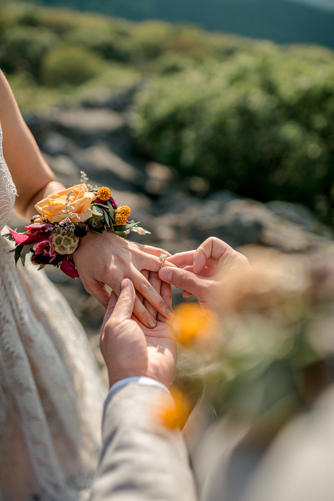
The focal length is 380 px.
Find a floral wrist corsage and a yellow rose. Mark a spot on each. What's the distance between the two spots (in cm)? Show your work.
Floral wrist corsage: at (70, 225), depth ≈ 48.4 cm
Yellow rose: at (74, 204), depth ≈ 47.3 cm
Gap in the image plane ≈ 2.7 cm
Depth gap = 48.4 - 47.3 = 1.1 cm
Straight-line distance = sqrt(gap in the image plane^2 + depth gap^2) = sqrt(2.7^2 + 1.1^2) = 2.9 cm
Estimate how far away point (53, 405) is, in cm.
54.9
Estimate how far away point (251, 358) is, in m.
0.219
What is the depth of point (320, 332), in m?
0.214
